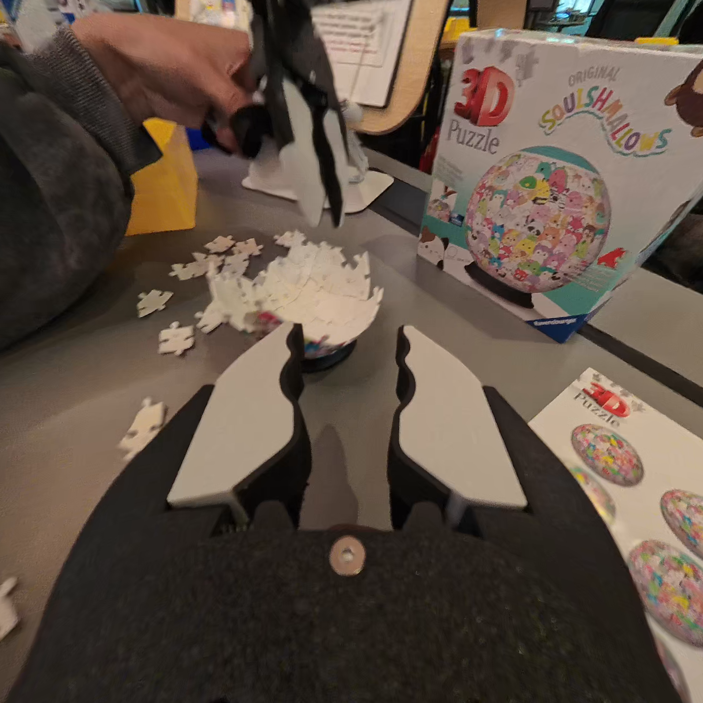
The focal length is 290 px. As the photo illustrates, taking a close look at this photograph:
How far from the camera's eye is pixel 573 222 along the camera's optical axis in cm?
22.7

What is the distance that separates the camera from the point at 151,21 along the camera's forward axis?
21.2 cm

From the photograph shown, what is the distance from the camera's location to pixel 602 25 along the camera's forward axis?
3.902 ft

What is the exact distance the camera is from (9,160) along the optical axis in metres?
0.21

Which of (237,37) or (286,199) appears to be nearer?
(237,37)

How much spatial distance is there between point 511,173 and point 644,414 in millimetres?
221

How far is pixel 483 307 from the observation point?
31.3 cm

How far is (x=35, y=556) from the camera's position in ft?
0.54

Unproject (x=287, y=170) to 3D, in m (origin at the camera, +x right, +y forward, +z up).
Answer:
(-0.047, 0.218, 0.134)

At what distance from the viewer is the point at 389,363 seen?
10.25 inches

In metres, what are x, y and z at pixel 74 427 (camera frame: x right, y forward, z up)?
(-0.201, 0.214, -0.056)

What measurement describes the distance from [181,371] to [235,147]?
202 mm

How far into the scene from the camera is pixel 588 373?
10.15 inches

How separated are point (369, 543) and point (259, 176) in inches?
10.63

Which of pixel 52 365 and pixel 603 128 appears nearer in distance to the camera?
pixel 603 128

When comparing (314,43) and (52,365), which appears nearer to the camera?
(314,43)

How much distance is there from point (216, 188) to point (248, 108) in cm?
32.4

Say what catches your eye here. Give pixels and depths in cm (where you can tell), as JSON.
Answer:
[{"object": "tabletop", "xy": [487, 333], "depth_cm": 28.7}, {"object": "dark round stand", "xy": [327, 359]}, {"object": "puzzle ball", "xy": [319, 289], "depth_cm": 26.9}]
